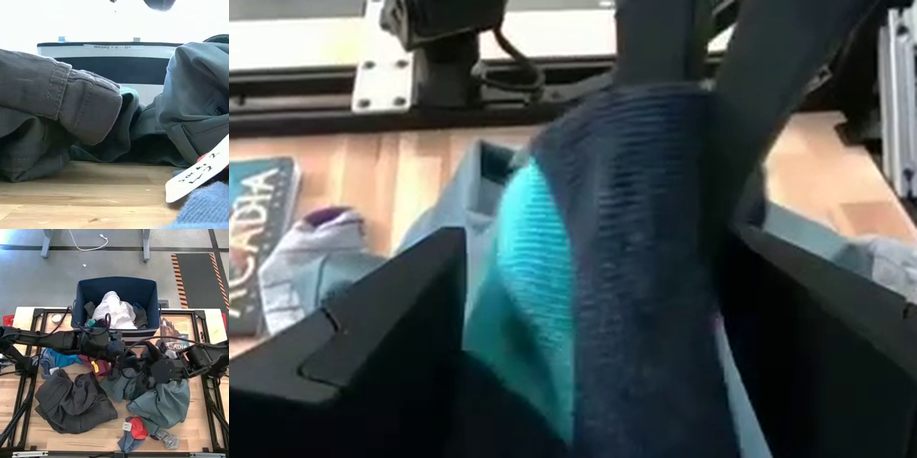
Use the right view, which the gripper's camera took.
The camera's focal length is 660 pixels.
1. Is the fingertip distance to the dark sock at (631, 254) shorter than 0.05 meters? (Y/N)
Y.
